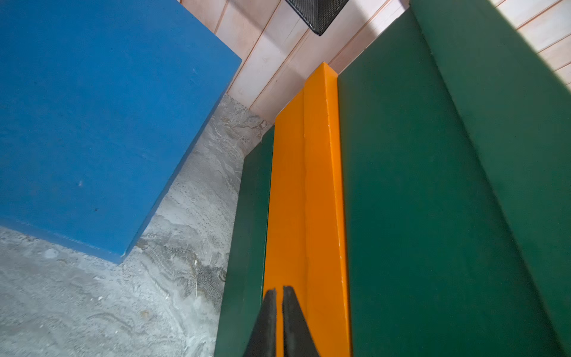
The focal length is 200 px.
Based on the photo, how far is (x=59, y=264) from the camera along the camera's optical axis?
22.4cm

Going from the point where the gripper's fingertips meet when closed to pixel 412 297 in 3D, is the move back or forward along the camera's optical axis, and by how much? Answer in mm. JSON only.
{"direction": "forward", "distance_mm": 23}

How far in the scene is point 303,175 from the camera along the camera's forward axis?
0.765 ft

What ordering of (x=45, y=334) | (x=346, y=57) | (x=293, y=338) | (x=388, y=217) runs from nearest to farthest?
(x=293, y=338) → (x=388, y=217) → (x=45, y=334) → (x=346, y=57)

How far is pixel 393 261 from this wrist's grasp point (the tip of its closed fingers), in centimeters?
8.5

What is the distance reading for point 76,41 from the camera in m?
0.204

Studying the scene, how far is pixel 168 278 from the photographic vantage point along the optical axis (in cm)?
28.1

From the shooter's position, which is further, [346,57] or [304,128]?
[346,57]

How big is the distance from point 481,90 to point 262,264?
244 millimetres

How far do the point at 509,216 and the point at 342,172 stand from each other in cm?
11.5

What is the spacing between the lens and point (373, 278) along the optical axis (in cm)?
14.1

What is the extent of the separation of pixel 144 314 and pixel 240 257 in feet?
0.433

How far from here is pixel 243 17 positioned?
14.39 inches

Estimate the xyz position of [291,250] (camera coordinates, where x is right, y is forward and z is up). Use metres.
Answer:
(0.012, 0.210, -0.067)

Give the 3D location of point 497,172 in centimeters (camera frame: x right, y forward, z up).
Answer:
(11.4, 10.4, 0.5)

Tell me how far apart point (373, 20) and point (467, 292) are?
41.7cm

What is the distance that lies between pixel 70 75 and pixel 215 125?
9.36 inches

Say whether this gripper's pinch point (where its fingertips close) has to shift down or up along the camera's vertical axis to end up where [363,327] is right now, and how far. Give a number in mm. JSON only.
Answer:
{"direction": "down", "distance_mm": 41}

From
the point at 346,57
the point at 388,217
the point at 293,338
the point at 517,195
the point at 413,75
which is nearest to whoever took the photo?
the point at 293,338

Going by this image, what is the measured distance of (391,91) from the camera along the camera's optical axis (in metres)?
0.181

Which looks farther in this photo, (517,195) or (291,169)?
(291,169)

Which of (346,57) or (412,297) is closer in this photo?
(412,297)

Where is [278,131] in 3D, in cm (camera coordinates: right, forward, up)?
(-0.3, 32.7, 7.9)

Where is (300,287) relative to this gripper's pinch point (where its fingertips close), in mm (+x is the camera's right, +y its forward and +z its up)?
(18, 89, -40)

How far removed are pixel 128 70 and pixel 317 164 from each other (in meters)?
0.235

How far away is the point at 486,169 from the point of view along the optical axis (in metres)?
0.109

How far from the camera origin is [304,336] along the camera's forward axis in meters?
0.064
